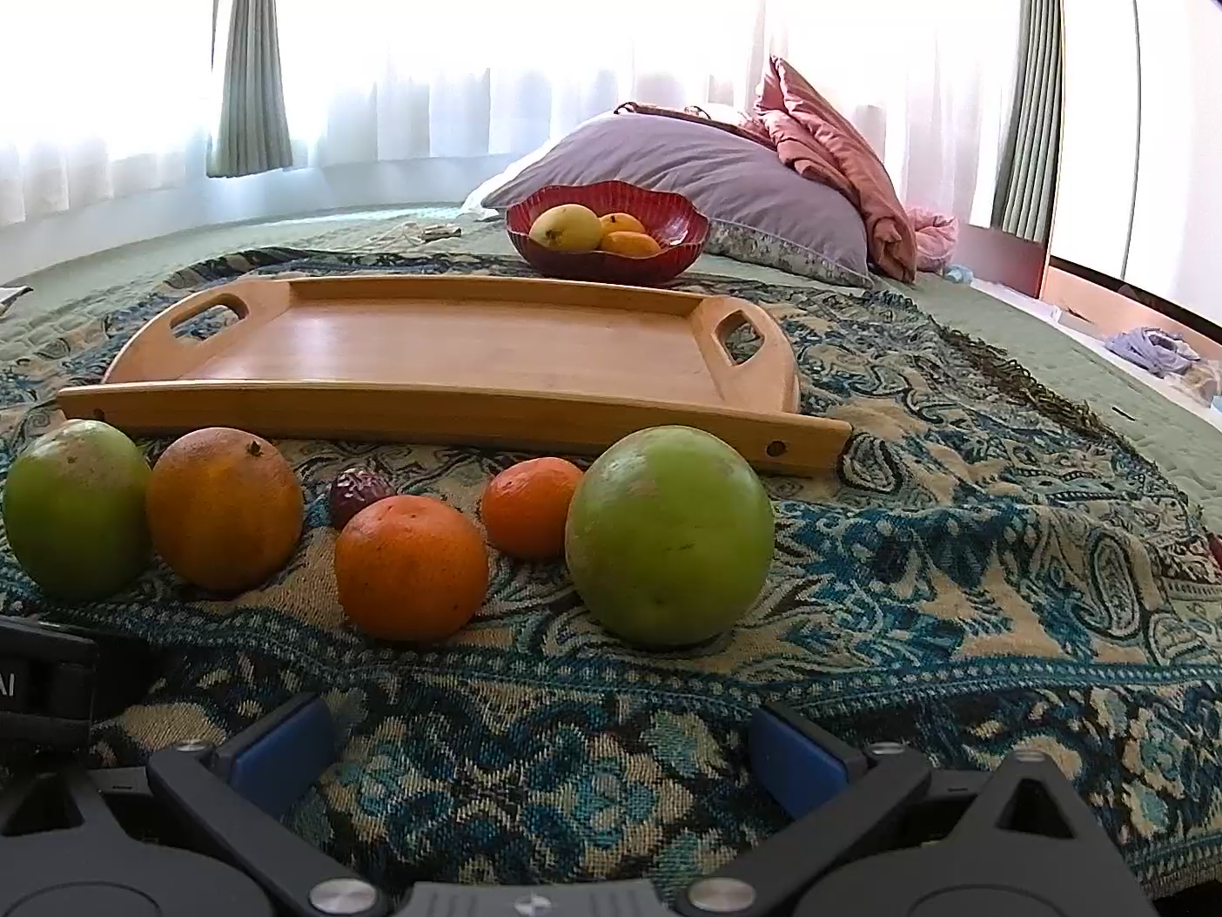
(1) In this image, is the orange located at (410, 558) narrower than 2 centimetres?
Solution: no
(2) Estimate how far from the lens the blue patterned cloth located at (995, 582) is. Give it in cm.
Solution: 18.6 centimetres
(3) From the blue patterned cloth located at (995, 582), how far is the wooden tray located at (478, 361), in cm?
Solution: 26.8 centimetres
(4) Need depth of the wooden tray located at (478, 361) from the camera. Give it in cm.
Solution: 33.6 centimetres
